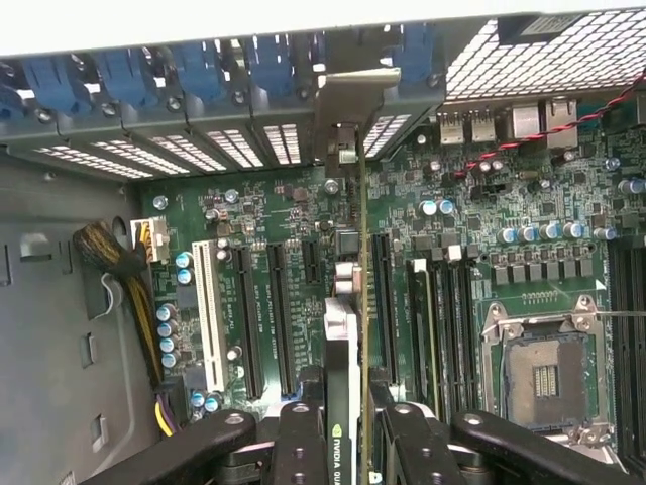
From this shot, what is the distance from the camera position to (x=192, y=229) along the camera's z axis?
235mm

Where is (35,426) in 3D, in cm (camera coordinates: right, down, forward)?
(-10.3, 6.5, 14.2)

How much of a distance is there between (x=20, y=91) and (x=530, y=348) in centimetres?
27.2

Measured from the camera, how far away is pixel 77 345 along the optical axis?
0.559ft

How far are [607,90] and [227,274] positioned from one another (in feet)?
0.745

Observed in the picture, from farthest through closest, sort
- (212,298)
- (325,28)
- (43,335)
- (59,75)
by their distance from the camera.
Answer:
(212,298)
(43,335)
(59,75)
(325,28)

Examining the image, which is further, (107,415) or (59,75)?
(107,415)

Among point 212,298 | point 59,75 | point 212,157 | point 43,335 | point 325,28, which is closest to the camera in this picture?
point 325,28

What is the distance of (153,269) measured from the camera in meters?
0.235

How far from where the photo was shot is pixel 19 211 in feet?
0.469

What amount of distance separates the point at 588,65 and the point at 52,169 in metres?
0.228

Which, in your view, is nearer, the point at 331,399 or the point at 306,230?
the point at 331,399

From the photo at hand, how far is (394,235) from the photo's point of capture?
0.238m

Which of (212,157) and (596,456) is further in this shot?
(596,456)

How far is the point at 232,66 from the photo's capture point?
0.394ft

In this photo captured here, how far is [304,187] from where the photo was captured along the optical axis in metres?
0.236

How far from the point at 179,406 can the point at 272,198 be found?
131 millimetres

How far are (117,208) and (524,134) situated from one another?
0.728 ft

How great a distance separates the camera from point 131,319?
221mm

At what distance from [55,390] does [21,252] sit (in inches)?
2.18

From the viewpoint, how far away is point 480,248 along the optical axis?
0.786ft

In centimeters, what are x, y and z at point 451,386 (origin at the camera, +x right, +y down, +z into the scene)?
(7.9, 8.4, 24.0)

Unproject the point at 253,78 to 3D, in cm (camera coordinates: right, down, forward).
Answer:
(-2.0, -4.9, 11.5)
